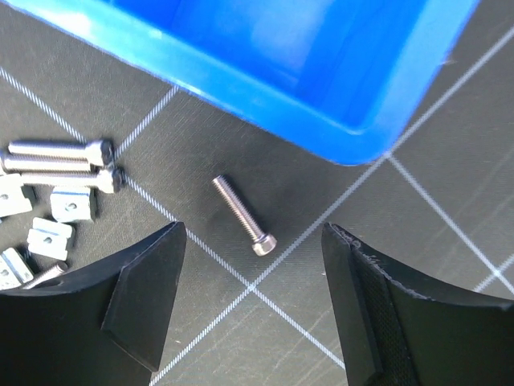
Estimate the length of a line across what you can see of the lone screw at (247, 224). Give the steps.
Actual size ~ 5.1 cm
Edges: (212, 181), (270, 252)
Size in the image = sqrt((270 - 212)**2 + (252 - 181)**2) = 92 px
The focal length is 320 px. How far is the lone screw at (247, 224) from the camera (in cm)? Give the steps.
Depth = focal length * actual size / size in the image = 320 * 5.1 / 92 = 17.7 cm
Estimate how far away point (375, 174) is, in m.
0.175
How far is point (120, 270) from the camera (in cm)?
8.5
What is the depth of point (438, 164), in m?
0.175
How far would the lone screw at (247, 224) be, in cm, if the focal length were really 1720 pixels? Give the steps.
Depth = focal length * actual size / size in the image = 1720 * 5.1 / 92 = 95.3 cm
